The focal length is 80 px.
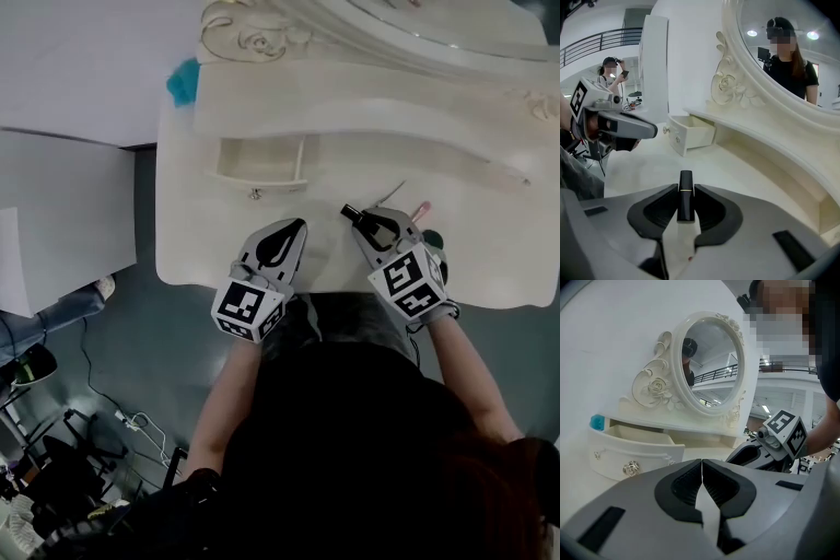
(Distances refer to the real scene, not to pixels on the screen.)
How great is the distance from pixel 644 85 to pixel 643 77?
0.296 feet

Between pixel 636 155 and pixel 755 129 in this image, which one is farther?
pixel 636 155

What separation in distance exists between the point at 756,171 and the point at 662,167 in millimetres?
227

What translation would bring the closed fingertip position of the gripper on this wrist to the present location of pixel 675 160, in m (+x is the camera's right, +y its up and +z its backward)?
(-0.036, 0.005, -0.088)

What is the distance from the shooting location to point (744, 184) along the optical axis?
0.496 ft

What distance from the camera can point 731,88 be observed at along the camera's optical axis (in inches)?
9.88

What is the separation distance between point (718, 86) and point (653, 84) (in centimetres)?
76.4

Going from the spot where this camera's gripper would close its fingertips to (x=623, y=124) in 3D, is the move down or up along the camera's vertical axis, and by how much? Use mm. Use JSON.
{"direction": "up", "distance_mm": 80}

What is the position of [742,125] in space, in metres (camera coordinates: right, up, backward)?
(0.088, 0.030, -0.165)

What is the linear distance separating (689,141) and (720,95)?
23.0 cm

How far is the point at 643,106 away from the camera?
0.949m

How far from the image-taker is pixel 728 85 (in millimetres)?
248

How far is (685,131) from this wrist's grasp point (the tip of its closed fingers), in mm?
101

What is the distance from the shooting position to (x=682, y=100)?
608mm

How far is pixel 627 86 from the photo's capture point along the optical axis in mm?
2294

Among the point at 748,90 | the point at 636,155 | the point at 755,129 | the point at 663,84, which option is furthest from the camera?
the point at 663,84

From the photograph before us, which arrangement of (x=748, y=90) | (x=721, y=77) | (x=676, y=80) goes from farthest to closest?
1. (x=676, y=80)
2. (x=721, y=77)
3. (x=748, y=90)

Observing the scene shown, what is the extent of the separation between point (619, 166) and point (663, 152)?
0.407 ft

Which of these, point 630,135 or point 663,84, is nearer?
point 630,135

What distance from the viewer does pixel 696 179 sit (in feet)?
0.501

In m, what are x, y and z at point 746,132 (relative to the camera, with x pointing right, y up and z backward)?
(0.092, 0.016, -0.155)

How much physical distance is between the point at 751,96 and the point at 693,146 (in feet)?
0.761

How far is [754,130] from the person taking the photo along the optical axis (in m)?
0.149

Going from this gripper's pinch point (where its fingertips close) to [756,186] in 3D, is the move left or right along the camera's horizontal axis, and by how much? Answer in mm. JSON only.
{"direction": "right", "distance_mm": 143}

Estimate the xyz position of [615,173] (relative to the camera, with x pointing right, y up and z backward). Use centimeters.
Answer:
(-18.9, -7.8, -12.4)

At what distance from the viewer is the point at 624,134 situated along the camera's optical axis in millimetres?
95

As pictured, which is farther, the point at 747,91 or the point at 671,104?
the point at 671,104
